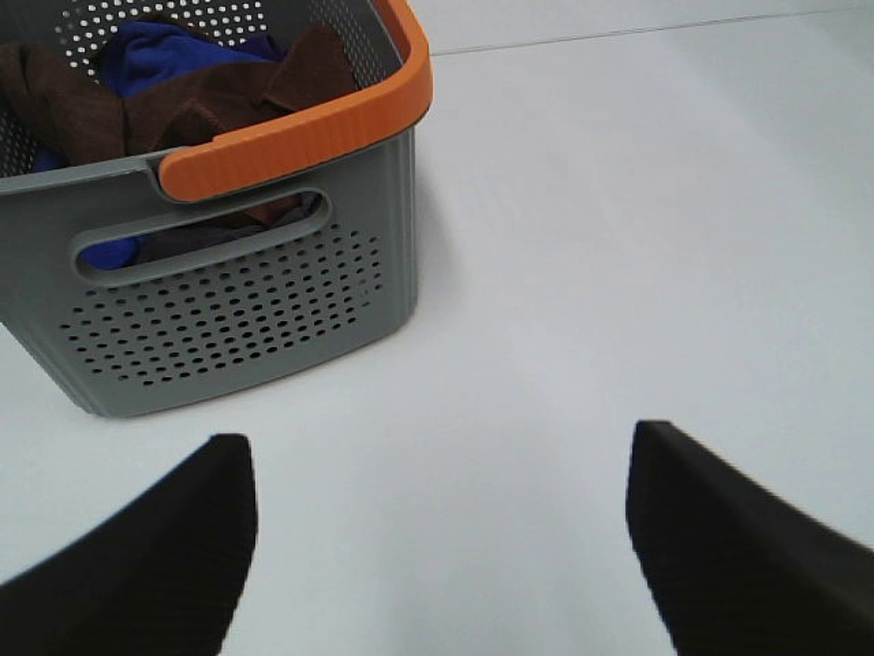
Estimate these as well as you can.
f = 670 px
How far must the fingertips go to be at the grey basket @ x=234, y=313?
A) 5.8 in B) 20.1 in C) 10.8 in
C
